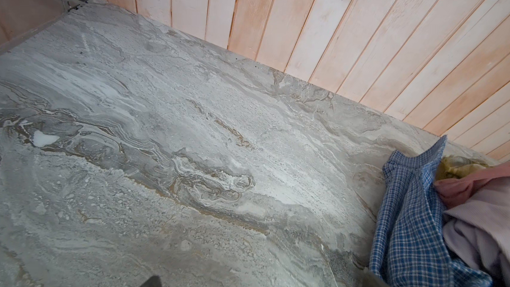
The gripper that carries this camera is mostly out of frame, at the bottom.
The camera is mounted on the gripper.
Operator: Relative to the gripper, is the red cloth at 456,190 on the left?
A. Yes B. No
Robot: B
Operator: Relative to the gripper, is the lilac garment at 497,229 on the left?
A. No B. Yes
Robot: A
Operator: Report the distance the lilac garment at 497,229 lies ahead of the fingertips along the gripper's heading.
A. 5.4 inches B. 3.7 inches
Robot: B
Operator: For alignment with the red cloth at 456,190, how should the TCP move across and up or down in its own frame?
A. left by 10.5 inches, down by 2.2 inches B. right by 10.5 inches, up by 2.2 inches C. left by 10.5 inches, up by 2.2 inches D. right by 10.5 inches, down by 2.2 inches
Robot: D
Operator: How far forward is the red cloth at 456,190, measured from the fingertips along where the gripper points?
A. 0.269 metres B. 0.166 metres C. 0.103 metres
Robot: B
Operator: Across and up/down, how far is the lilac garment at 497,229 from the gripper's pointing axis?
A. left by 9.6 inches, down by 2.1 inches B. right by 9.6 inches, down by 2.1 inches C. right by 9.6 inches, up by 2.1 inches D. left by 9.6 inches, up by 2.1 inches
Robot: B
